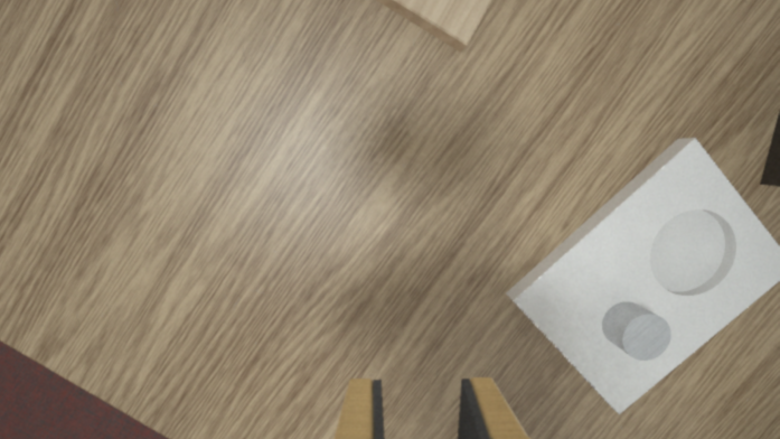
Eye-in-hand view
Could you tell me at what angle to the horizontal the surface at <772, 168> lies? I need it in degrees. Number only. 90
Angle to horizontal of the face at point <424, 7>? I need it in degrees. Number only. 0
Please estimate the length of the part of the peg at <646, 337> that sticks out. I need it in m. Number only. 0.022
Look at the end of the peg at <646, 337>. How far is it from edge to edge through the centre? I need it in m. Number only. 0.023
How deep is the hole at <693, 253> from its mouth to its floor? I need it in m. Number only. 0.008
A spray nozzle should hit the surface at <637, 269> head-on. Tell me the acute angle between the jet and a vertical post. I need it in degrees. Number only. 0
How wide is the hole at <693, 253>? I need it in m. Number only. 0.044
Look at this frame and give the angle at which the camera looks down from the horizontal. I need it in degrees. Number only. 83
